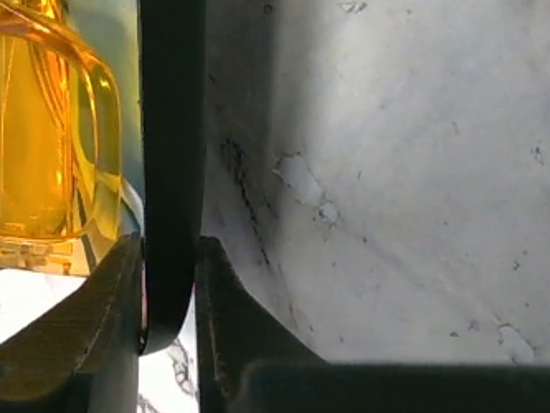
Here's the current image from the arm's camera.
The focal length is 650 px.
Please verify whether the lens is less than 180 millimetres from the spot at pixel [507, 106].
Answer: yes
Can you tell how far the spot at pixel [68, 357] is from the camera (mm)?
Answer: 80 millimetres
which one closer to camera, the spot at pixel [52, 294] or the spot at pixel [190, 18]?
Answer: the spot at pixel [190, 18]
does the spot at pixel [220, 99] sit further than 90 millimetres away from the lens
Answer: yes
